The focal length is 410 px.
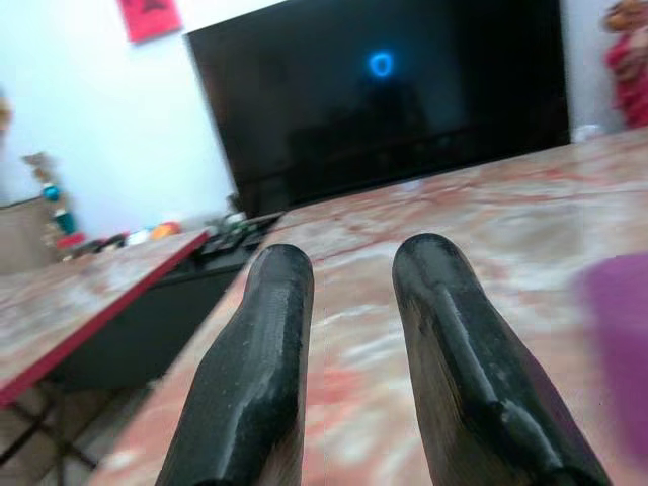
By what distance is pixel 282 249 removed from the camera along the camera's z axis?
0.10 meters

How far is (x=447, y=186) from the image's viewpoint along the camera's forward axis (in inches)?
29.47

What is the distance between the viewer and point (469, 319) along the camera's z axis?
0.07 metres

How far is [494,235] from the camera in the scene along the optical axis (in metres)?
0.47

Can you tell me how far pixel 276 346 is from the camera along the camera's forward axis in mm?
64

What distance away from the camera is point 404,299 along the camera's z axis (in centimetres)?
9.5

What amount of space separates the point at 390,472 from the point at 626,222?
0.37 meters

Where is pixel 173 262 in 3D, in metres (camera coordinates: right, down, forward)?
(-0.305, 0.051, 0.834)

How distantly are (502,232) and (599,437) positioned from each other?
308 millimetres

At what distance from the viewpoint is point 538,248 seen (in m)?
0.41

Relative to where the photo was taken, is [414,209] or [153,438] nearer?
[153,438]

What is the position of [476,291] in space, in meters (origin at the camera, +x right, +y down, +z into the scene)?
(0.029, 0.010, 0.077)

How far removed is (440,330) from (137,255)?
3.158 feet

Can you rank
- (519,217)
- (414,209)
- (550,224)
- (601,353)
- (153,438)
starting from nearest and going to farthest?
(601,353), (153,438), (550,224), (519,217), (414,209)

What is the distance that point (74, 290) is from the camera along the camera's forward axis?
814 millimetres

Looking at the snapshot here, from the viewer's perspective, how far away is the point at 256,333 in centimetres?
6.6

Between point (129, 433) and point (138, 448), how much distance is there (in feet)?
0.08

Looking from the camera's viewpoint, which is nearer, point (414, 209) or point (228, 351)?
point (228, 351)

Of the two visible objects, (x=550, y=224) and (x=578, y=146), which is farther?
(x=578, y=146)

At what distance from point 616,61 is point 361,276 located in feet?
3.60

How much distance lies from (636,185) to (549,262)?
238 mm

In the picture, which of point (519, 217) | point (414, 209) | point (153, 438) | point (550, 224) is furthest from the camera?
point (414, 209)

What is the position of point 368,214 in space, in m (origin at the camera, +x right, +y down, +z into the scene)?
(0.078, -0.041, 0.722)
